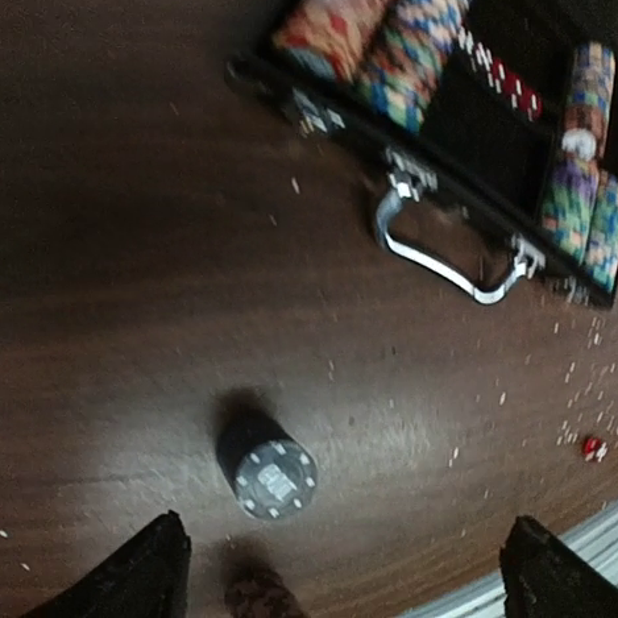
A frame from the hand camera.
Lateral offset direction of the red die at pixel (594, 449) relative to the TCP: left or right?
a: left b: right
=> b
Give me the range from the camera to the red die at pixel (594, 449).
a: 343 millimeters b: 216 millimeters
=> a
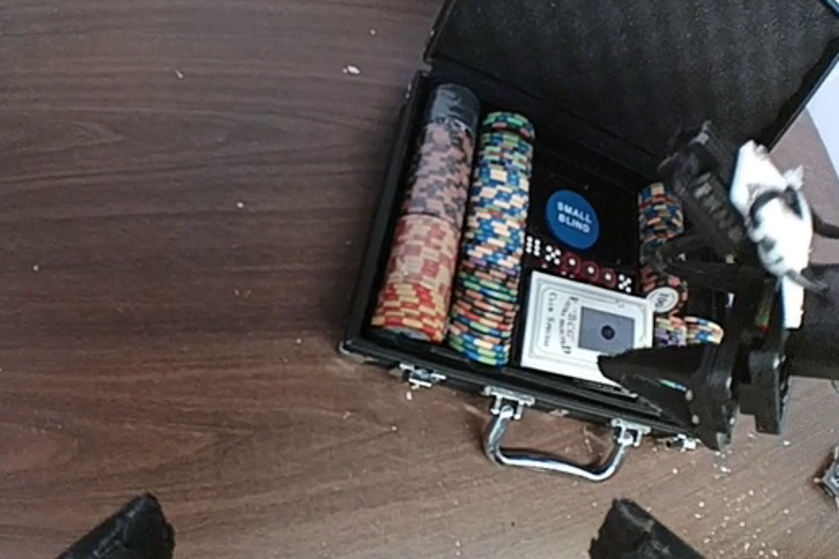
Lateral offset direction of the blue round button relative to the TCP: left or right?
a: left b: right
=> b
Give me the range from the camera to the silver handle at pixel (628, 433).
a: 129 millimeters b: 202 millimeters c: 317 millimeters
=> c
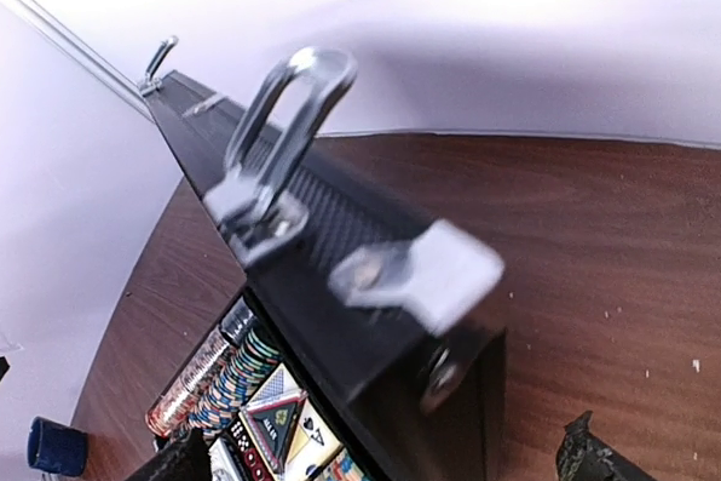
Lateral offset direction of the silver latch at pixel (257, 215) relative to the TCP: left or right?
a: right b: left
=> b
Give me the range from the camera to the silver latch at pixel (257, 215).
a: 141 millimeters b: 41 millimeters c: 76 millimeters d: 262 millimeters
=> c
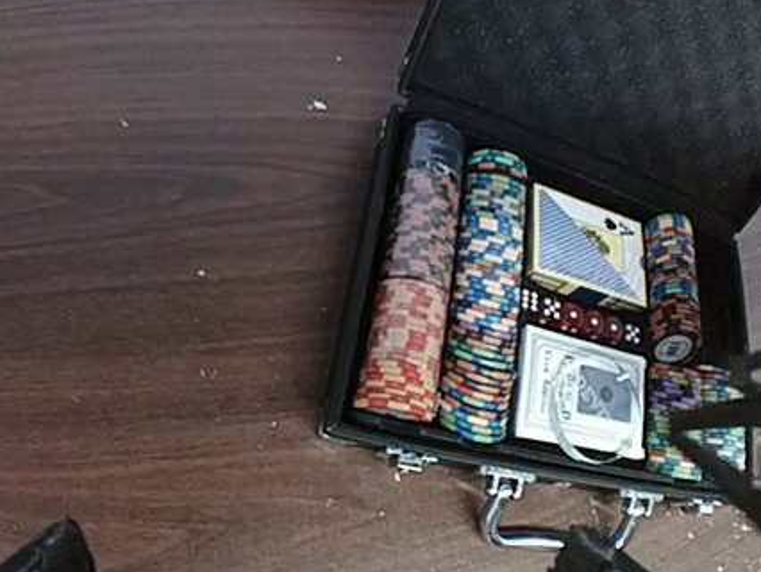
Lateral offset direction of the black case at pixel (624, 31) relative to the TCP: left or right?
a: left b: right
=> b
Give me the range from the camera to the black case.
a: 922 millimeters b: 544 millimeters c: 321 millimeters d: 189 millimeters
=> c
